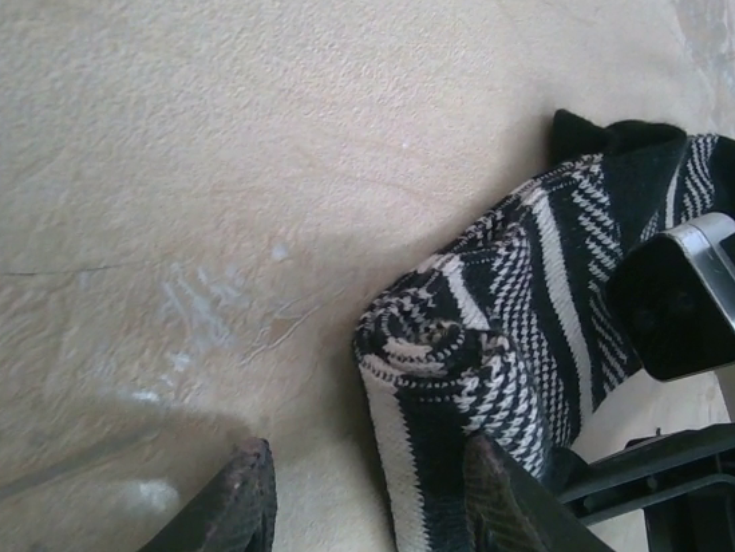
Compare the depth of the surface at (683, 16) and the tight coil at (426, 340); which is closer to the camera? Answer: The tight coil at (426, 340).
depth of the surface at (486, 74) Answer: 14.4 centimeters.
Does the surface at (541, 134) fall at a range of less than 40 centimeters from the camera? Answer yes or no. Answer: Yes.
